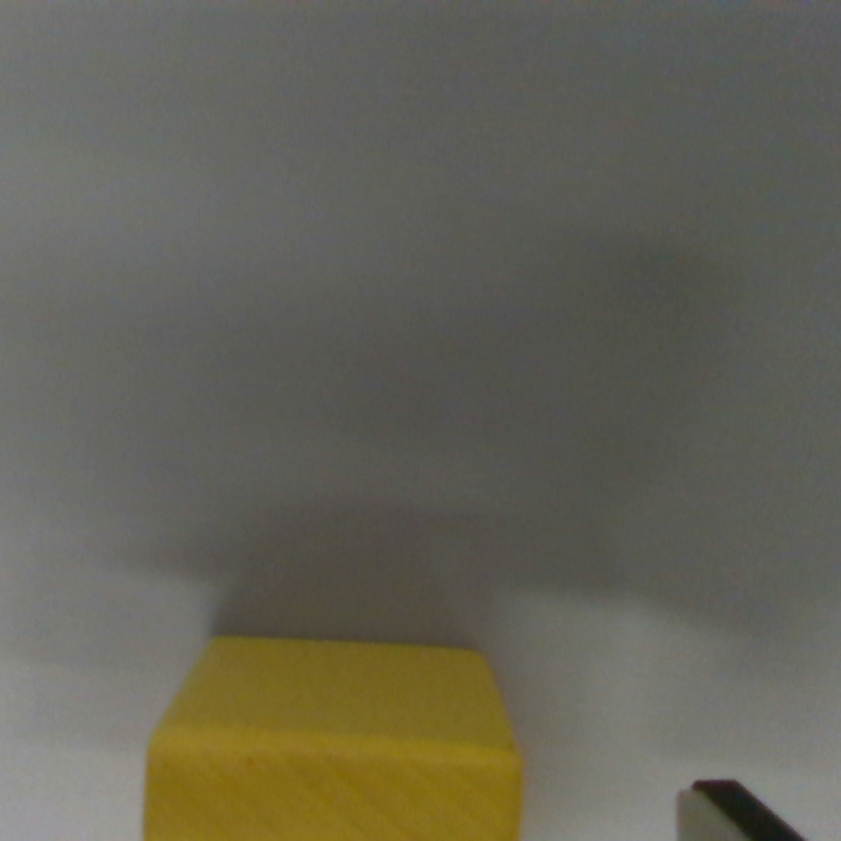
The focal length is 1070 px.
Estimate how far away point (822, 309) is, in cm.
15.5
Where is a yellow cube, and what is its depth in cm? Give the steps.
Position in the image: (293, 740)
Edge pixels: (151, 739), (512, 739)
Size in the image = 512 − 151 = 361 px
Physical size ≈ 4.2 cm
Distance = focal length × physical size / size in the image = 1070 × 4.2 / 361 = 12.4 cm
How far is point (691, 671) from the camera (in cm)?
16.1
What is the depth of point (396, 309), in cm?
15.8
